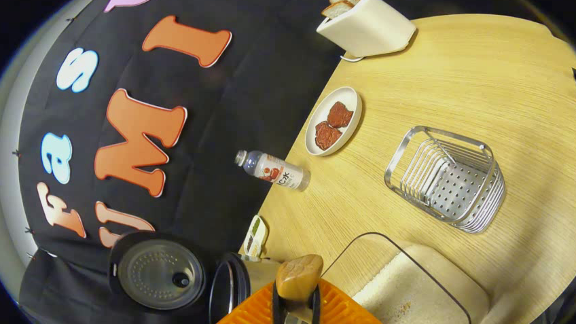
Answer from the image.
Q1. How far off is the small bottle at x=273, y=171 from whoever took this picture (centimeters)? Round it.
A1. 50 cm

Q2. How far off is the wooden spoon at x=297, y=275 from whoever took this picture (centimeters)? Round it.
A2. 9 cm

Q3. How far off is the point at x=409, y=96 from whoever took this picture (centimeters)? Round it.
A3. 34 cm

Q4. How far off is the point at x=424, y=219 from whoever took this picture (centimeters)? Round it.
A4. 24 cm

